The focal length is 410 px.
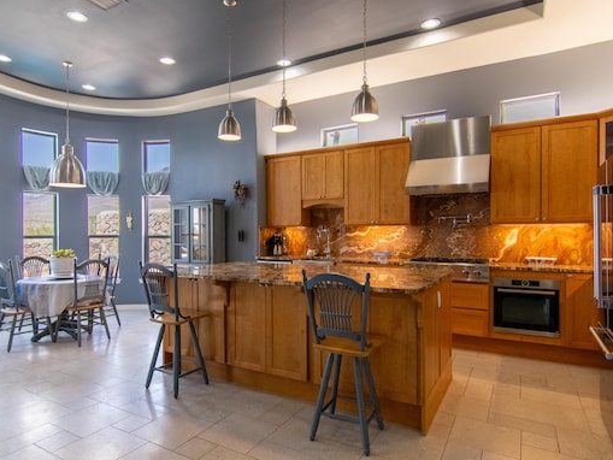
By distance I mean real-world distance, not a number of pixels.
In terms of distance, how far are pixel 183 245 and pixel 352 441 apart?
4559 mm

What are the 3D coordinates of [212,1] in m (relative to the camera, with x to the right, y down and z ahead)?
(-0.89, -2.15, 3.81)

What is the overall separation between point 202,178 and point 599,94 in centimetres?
535

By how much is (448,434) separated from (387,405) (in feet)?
1.38

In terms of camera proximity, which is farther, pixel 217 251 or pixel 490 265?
pixel 217 251

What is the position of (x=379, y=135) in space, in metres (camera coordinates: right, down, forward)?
(1.04, -1.35, 5.87)

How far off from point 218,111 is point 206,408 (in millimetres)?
4862

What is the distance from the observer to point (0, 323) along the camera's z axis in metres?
4.55

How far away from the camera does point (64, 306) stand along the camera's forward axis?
473 centimetres

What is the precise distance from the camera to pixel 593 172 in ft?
14.5

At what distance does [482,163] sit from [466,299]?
5.17 feet

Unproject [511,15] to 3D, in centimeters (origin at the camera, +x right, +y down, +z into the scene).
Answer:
(201, -212, 416)

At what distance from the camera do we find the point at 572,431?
2.81 m

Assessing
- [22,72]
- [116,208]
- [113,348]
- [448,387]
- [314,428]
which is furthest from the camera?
[116,208]

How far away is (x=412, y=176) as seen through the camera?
5.18 meters

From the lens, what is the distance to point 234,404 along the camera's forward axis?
311cm

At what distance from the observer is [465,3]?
13.2ft

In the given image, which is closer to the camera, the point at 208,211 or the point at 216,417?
the point at 216,417

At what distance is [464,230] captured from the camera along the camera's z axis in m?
5.34

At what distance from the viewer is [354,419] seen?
254 centimetres

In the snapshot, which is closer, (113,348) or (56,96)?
(113,348)

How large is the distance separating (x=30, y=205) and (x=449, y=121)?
20.6 feet

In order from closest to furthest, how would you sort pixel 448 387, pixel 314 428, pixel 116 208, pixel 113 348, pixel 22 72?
pixel 314 428, pixel 448 387, pixel 113 348, pixel 22 72, pixel 116 208
